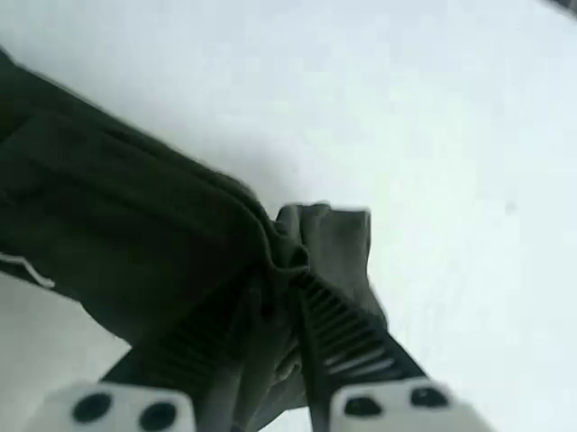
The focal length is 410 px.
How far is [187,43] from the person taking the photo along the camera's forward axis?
26.7cm

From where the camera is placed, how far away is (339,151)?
27.5 cm

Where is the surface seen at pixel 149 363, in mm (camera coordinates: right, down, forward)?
(-32, 31, 87)

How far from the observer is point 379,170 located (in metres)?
0.279

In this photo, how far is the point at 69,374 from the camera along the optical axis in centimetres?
21.7

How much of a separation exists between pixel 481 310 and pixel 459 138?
0.124 m

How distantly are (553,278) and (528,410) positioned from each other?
0.093 metres

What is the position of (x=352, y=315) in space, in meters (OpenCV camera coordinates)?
(0.014, 0.026, 0.106)

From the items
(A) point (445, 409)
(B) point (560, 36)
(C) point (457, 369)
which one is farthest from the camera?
(B) point (560, 36)

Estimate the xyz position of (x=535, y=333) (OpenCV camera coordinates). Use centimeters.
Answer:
(16.4, 8.1, 28.1)

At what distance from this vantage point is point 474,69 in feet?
1.030

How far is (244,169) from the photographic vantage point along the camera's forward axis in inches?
10.15

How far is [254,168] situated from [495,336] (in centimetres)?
19.6

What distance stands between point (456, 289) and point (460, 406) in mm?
215

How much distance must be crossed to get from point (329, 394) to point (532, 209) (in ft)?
0.910

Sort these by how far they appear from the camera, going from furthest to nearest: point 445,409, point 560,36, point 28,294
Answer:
point 560,36, point 28,294, point 445,409

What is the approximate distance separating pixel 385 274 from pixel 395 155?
0.083m

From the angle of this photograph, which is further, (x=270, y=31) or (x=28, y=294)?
(x=270, y=31)

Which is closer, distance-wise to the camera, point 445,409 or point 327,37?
point 445,409

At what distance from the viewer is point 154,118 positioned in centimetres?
25.2

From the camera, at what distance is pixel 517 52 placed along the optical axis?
327 millimetres

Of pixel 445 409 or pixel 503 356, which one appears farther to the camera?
pixel 503 356

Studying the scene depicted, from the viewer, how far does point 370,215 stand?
0.888 ft
